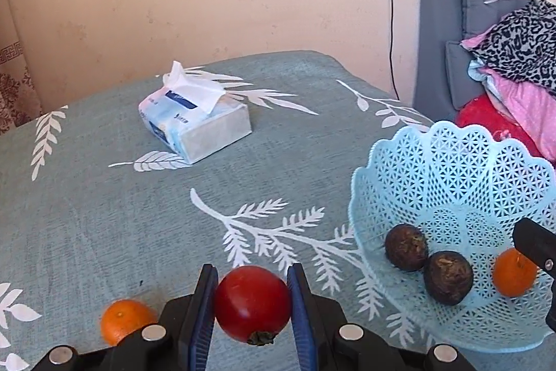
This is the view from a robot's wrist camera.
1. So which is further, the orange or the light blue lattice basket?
The light blue lattice basket.
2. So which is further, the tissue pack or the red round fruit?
The tissue pack.
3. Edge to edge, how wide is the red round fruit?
Approx. 1.1 inches.
